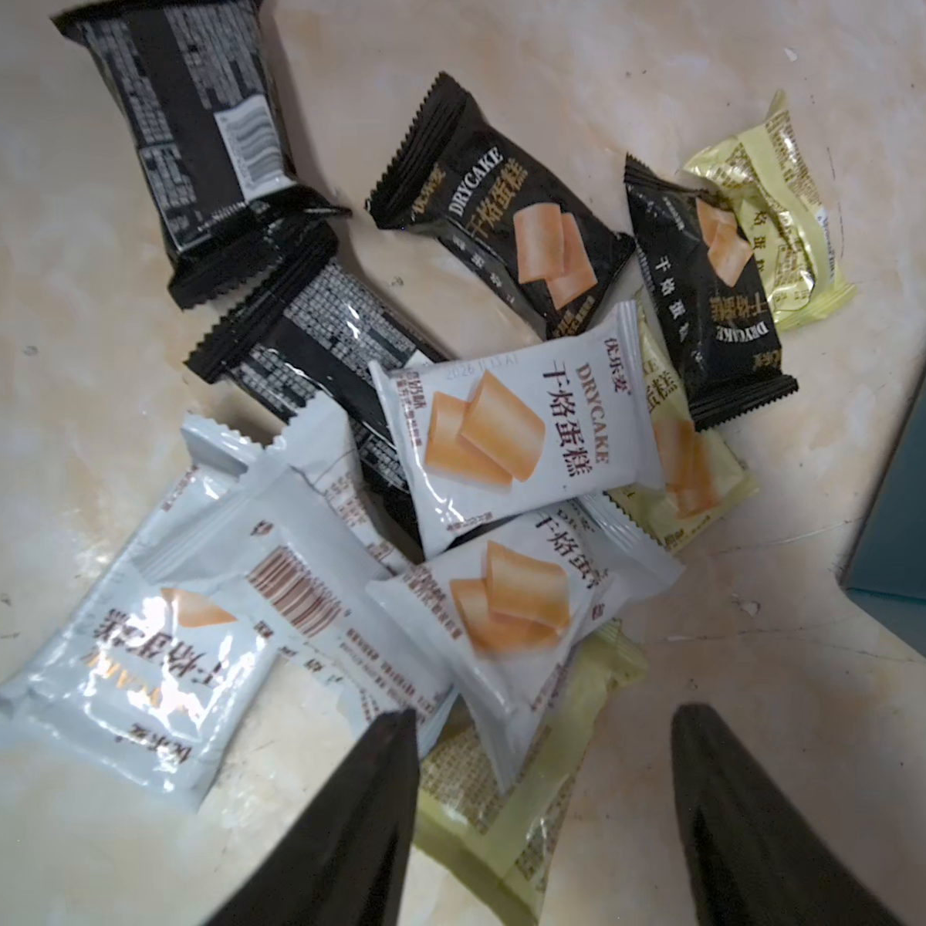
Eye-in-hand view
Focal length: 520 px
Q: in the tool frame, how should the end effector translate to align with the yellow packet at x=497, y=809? left 1.2 centimeters and down 5.4 centimeters
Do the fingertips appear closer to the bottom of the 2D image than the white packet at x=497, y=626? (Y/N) Y
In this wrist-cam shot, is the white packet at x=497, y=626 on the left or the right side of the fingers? left
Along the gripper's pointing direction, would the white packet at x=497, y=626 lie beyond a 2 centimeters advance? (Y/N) Y
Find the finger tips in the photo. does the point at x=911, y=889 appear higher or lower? lower
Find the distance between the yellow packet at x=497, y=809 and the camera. ~13.9 centimeters
